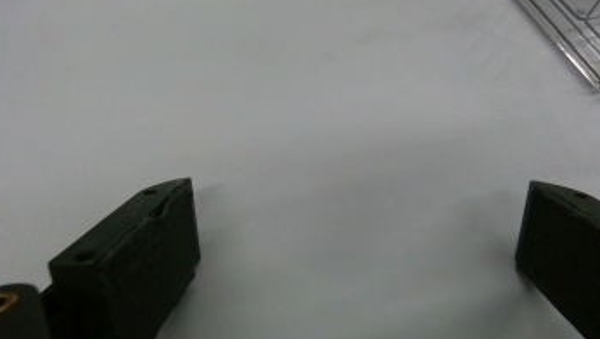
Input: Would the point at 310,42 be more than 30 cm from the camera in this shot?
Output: No
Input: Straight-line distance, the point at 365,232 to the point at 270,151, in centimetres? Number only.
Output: 4
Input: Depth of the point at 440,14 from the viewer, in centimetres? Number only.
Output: 15
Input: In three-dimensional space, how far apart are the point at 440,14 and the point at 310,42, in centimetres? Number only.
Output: 6
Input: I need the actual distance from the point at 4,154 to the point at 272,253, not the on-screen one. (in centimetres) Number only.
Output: 10
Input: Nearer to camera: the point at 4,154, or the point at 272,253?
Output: point at 272,253
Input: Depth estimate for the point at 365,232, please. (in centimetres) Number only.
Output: 11
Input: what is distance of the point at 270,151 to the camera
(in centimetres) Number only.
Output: 13
